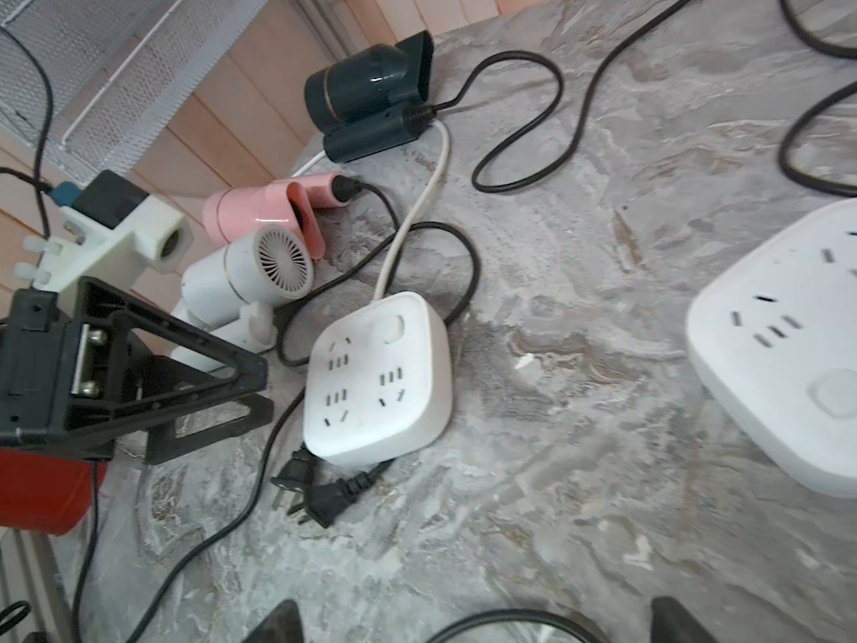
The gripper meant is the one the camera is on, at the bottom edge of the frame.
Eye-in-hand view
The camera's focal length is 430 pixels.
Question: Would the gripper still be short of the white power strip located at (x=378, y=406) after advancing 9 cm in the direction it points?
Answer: yes

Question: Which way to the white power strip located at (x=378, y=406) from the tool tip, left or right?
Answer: left

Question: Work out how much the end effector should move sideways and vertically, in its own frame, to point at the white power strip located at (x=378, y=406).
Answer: 6.3 cm left and 4.3 cm down

